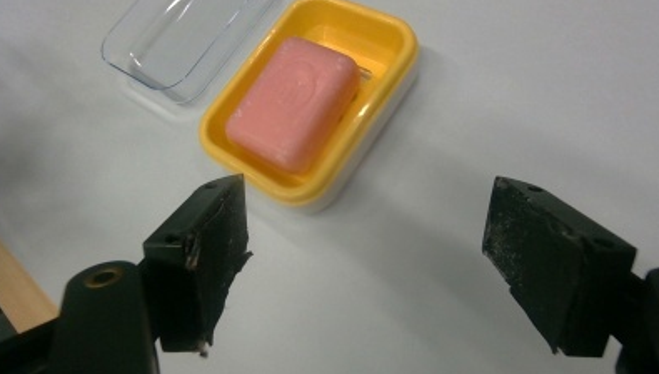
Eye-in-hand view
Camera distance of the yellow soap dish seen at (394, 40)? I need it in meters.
0.219m
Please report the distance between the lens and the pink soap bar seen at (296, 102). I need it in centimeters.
20.5cm
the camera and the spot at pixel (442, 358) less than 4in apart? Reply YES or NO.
NO
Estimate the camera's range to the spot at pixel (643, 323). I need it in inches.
2.5in
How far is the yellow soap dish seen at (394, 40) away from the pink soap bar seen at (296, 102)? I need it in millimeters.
73mm
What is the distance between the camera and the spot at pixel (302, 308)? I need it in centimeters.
20.8cm
